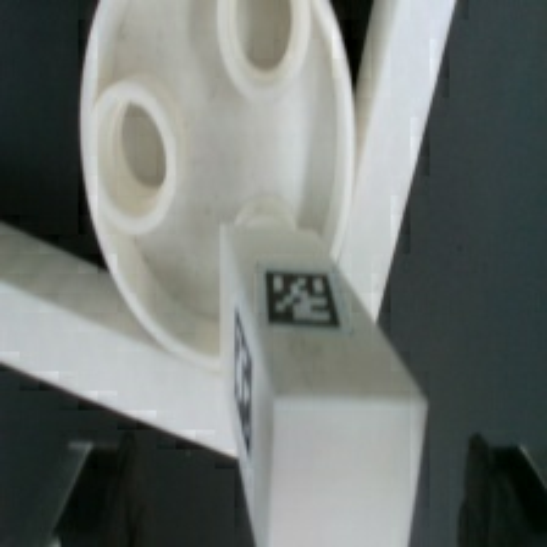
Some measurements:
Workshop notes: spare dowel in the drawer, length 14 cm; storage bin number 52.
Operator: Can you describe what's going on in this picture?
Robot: A white round disc with a raised rim and ring-shaped sockets sits among long white bars on a dark surface. A white block-like piece with printed square tags stands in front, apparently joined to the disc. Dark gripper fingers show at the lower corners.
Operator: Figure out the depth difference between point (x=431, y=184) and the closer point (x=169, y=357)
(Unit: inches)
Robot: 1.0 inches.
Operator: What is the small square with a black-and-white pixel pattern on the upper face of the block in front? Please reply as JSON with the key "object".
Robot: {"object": "fiducial marker tag"}
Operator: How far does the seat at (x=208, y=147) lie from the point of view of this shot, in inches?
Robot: 6.4 inches.
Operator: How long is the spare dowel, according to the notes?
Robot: 14 cm
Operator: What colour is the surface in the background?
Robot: The background surface is dark grey.
